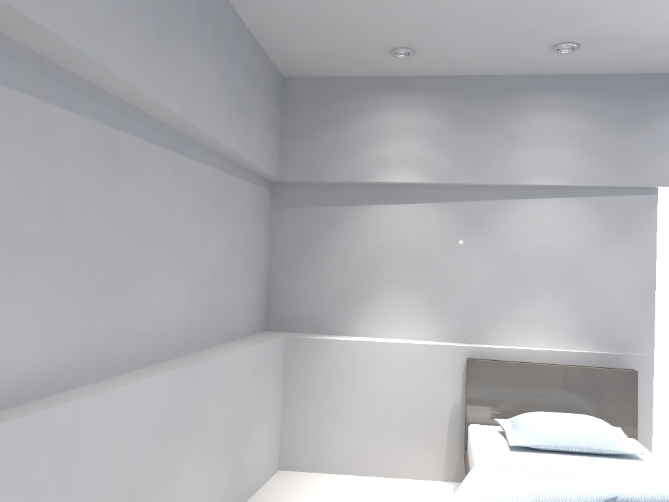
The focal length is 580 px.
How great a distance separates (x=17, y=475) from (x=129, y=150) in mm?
1269

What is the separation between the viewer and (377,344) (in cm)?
390

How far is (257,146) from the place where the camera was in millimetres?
3624

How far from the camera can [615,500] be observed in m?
2.15

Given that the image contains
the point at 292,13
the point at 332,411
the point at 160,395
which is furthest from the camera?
the point at 332,411

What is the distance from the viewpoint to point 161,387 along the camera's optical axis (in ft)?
7.89

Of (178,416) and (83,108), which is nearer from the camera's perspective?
(83,108)

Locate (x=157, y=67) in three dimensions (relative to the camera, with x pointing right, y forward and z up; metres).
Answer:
(-0.70, 2.28, 0.72)

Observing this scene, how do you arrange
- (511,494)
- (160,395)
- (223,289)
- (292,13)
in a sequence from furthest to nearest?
(223,289) → (292,13) → (160,395) → (511,494)

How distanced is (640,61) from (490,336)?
1996 millimetres

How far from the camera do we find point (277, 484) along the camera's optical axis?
3.67 meters

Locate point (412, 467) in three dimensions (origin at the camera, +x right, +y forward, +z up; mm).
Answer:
(519, 3853, -1436)

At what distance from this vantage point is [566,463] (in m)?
2.97

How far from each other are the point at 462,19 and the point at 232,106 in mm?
1338

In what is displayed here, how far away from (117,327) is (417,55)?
2.49 meters

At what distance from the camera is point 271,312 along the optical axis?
4.26 meters

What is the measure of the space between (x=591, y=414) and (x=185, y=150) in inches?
114

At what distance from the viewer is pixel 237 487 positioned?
3.23m

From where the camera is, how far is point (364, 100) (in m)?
4.10

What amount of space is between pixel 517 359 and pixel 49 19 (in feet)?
10.8

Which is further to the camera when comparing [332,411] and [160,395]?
[332,411]

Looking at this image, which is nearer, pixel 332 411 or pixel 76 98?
pixel 76 98

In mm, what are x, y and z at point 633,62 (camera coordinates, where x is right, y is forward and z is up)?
(1881, 3645, 1186)
